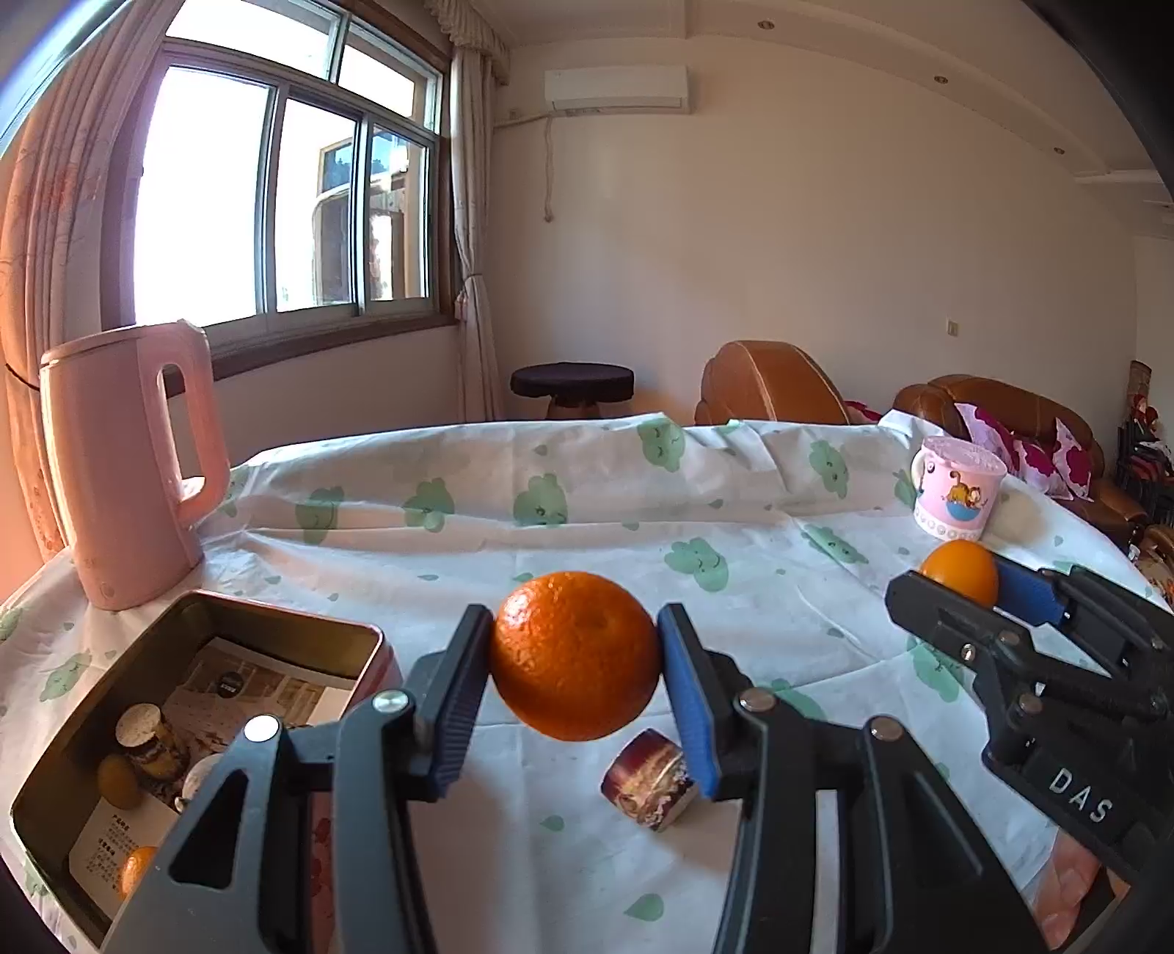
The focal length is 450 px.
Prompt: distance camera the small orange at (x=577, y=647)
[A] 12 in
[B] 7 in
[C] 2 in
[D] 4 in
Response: [D] 4 in

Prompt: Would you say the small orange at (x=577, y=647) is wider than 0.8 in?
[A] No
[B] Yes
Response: [B] Yes

